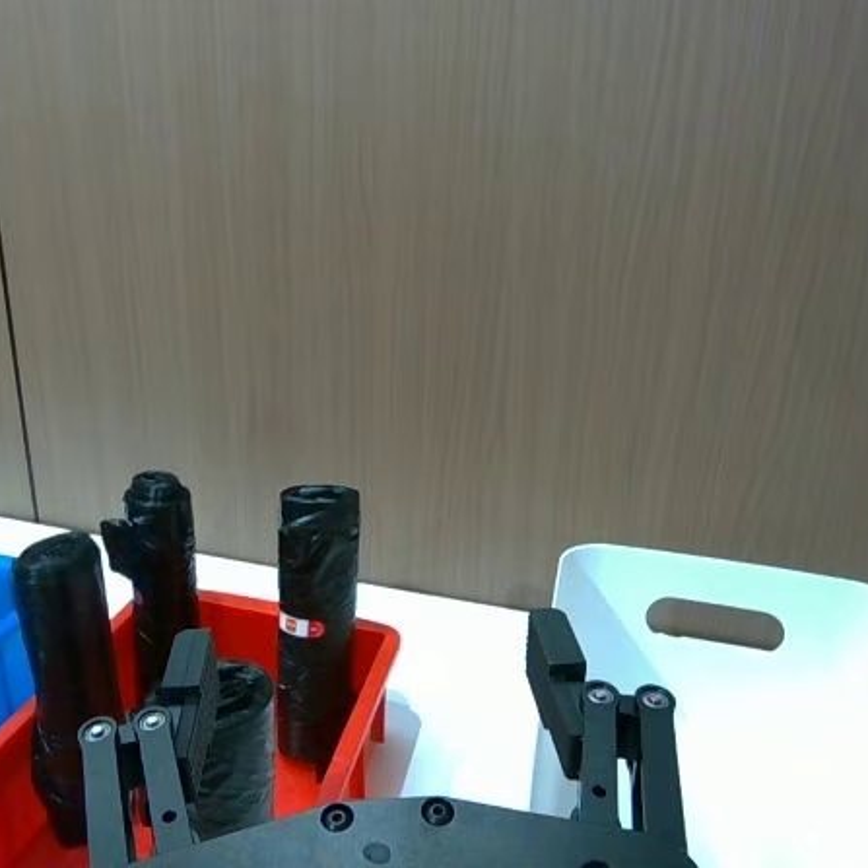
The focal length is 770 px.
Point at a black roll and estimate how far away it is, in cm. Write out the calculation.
Position in the image: (57, 575)
Endpoints: (35, 693), (114, 685)
Size in pixels = sqrt((114 - 35)^2 + (693 - 685)^2) = 79 px
True size ≈ 3.7 cm
Depth = focal length * true size / size in pixels = 770 * 3.7 / 79 = 36.1 cm
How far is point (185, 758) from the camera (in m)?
0.133
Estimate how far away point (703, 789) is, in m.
0.438
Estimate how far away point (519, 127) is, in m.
0.514
